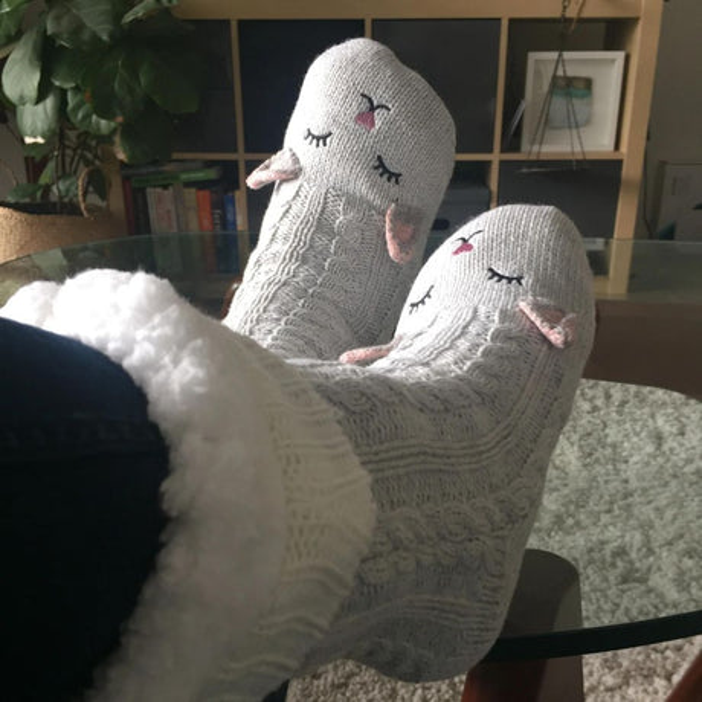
<question>The pink ear on sock at (551, 321) or the animal face sock at (460, 440): which one is nearer the camera?</question>
<answer>animal face sock</answer>
<question>How long does the animal face sock at (460, 440) measure from end to end? (in inches)</question>
<answer>8.8</answer>
